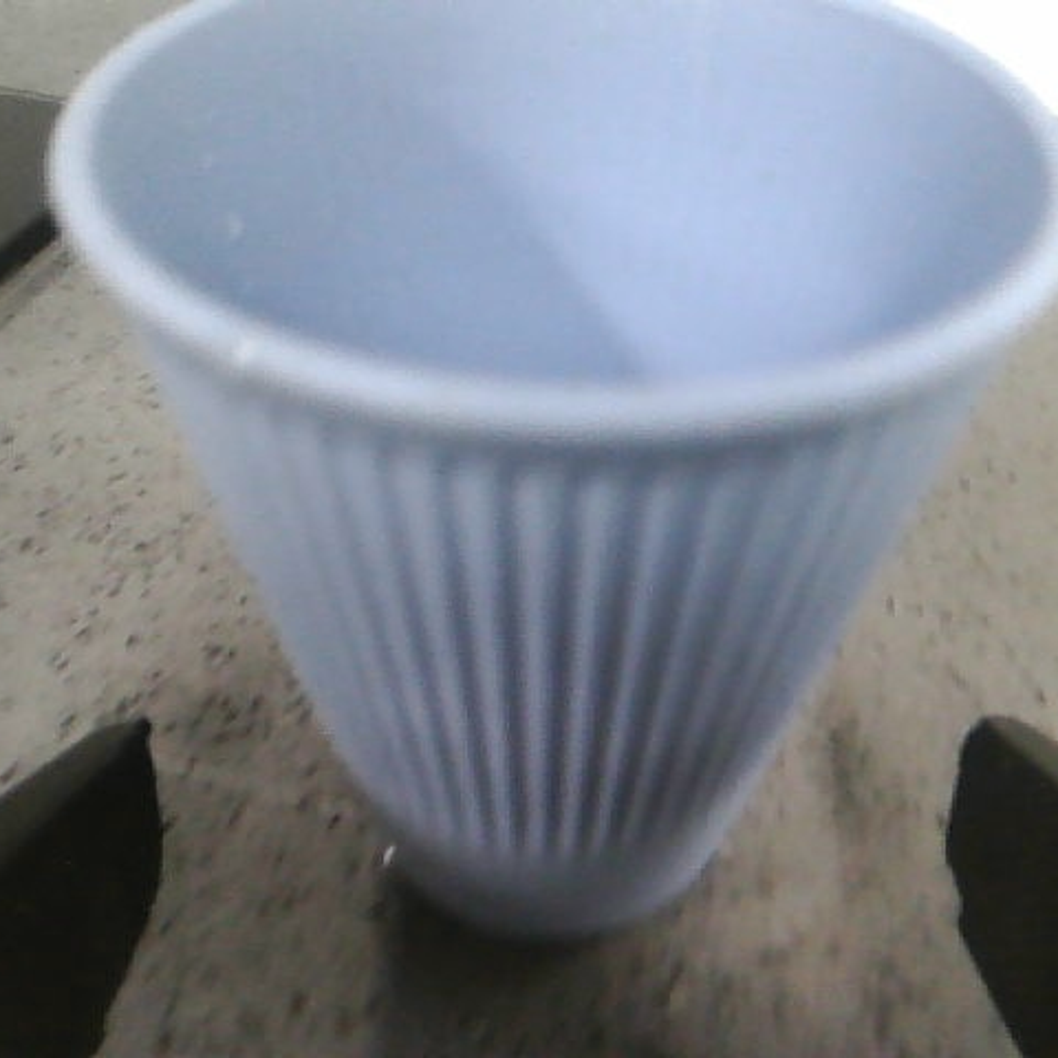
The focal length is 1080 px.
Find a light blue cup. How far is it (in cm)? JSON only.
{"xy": [576, 329], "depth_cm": 14.7}
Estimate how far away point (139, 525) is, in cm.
20.4
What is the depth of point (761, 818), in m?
0.164
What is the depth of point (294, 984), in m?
0.144
